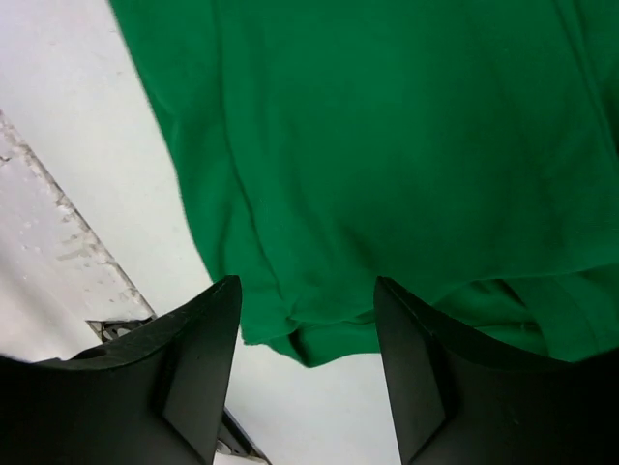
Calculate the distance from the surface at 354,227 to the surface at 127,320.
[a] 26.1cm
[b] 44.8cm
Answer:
a
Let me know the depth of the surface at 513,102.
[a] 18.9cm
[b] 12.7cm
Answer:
b
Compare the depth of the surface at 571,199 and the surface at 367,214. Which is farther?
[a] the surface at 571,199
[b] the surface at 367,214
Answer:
b
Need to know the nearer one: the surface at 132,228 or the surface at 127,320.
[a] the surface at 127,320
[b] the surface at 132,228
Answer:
b
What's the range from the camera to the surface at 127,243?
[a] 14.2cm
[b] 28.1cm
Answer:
b
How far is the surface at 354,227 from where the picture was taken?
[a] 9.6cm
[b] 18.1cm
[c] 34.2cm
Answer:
b
